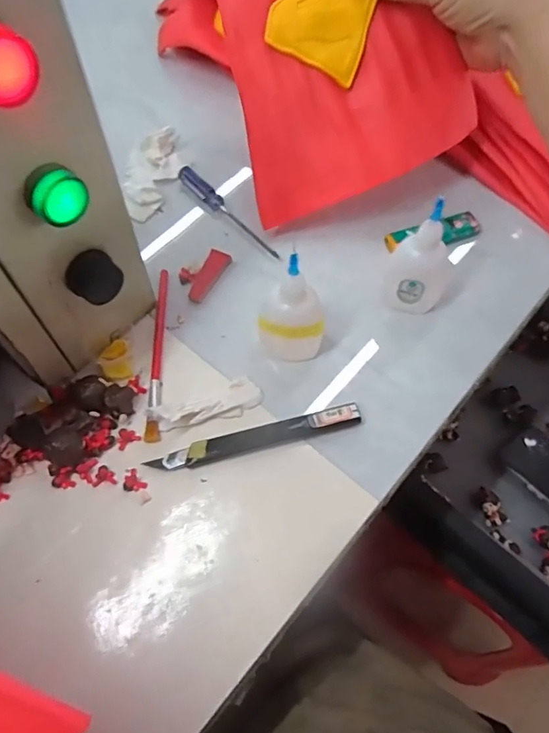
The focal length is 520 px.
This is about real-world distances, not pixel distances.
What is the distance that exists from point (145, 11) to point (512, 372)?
62.0 centimetres

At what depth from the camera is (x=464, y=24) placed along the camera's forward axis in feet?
1.170

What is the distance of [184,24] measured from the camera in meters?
0.527

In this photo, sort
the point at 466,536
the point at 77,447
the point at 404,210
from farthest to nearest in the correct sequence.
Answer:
the point at 466,536, the point at 404,210, the point at 77,447

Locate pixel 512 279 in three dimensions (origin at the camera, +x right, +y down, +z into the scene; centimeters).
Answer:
(19.1, -6.9, 42.0)

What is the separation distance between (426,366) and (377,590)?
59.9cm

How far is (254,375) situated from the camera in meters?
0.378

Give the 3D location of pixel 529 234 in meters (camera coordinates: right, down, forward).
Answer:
(0.215, -0.111, 0.441)

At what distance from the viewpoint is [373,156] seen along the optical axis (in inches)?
16.10

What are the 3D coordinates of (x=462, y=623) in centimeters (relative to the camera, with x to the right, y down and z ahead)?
(35.1, 48.0, 95.8)

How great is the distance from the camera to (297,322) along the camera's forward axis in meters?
0.342

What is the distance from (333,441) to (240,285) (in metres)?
0.147

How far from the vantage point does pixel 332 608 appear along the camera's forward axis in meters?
0.466

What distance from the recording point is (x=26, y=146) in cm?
24.8

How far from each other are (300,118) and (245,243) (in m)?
0.103

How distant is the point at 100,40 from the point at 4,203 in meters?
0.393

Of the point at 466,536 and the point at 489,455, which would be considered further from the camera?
the point at 489,455

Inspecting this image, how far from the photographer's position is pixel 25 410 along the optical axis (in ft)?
1.111

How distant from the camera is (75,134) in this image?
0.262 meters

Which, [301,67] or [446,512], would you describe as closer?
[301,67]

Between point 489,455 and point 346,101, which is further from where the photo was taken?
point 489,455

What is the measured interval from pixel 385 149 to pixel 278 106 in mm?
89

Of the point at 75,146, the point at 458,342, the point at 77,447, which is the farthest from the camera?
the point at 458,342
